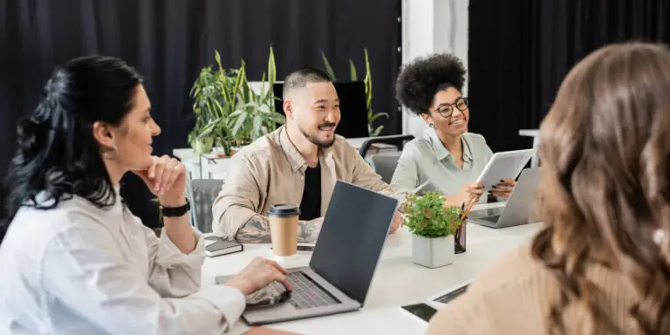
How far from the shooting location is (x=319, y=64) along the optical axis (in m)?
4.64

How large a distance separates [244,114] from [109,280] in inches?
99.5

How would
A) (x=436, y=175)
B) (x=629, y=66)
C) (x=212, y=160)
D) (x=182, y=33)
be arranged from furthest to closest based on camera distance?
1. (x=182, y=33)
2. (x=212, y=160)
3. (x=436, y=175)
4. (x=629, y=66)

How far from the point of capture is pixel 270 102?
149 inches

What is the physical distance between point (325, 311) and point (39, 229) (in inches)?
22.8

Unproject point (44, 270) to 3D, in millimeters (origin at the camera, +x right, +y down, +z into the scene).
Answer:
(-514, 183, 1087)

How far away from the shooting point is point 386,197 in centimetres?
135

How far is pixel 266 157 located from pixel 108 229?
111 cm

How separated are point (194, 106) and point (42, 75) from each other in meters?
0.95

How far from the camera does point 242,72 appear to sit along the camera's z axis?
3.93 metres

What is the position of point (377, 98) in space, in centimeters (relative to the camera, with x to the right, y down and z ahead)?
(33, -55, 485)

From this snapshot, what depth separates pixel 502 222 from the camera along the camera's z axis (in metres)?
2.07

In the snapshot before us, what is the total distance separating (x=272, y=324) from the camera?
1259 millimetres

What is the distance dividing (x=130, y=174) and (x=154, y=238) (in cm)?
286

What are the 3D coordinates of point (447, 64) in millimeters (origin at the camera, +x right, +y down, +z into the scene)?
(566, -522, 3107)

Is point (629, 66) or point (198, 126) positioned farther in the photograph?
point (198, 126)

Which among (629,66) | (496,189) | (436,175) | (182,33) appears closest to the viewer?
(629,66)

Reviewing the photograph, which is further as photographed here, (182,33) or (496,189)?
(182,33)

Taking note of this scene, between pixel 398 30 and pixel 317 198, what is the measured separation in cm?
279

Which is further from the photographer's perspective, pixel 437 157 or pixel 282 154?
pixel 437 157

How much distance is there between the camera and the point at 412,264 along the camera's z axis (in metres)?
1.65

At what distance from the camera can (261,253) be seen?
178cm

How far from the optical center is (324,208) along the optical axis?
7.73ft
